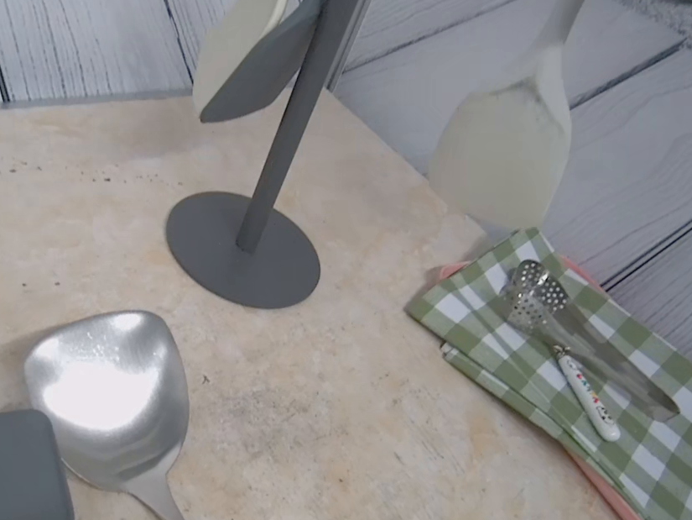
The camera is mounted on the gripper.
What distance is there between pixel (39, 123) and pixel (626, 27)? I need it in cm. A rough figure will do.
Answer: Approximately 55 centimetres.
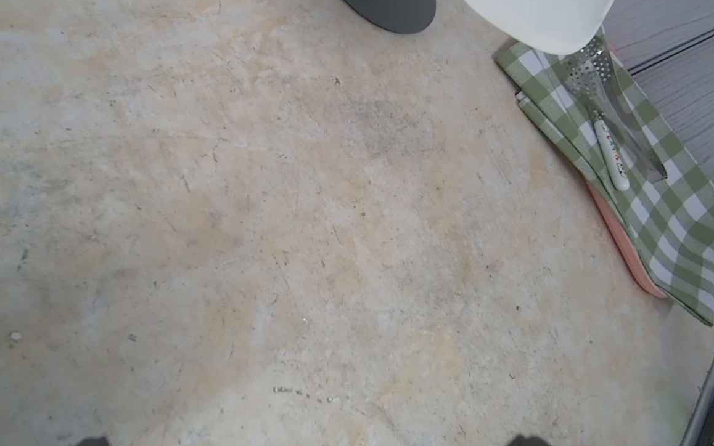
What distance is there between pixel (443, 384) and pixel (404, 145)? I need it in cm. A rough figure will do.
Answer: Approximately 16 centimetres.
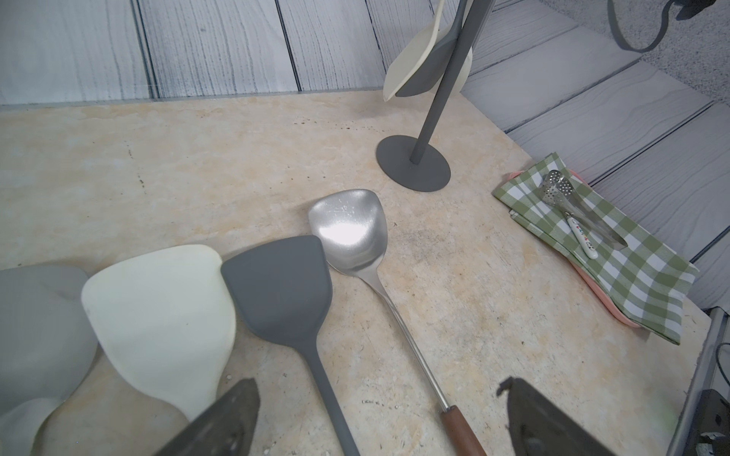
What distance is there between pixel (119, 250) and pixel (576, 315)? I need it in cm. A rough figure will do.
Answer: Approximately 55 centimetres.
